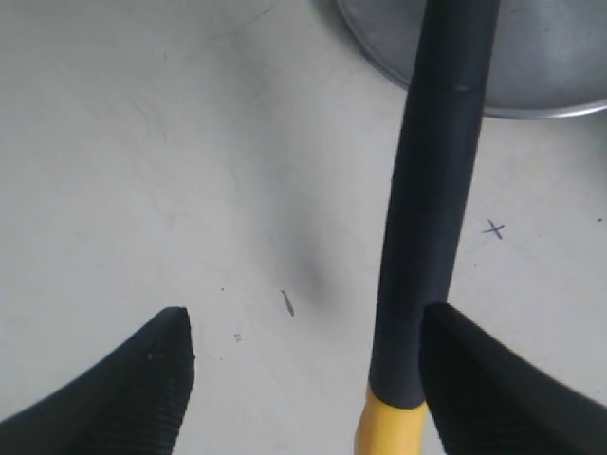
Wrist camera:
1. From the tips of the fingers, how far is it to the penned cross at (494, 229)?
Around 13 cm to the penned cross at (494, 229).
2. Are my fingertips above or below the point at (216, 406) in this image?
In the image, the fingertips are above the point at (216, 406).
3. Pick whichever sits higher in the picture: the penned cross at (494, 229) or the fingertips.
In the picture, the penned cross at (494, 229) appears higher than the fingertips.
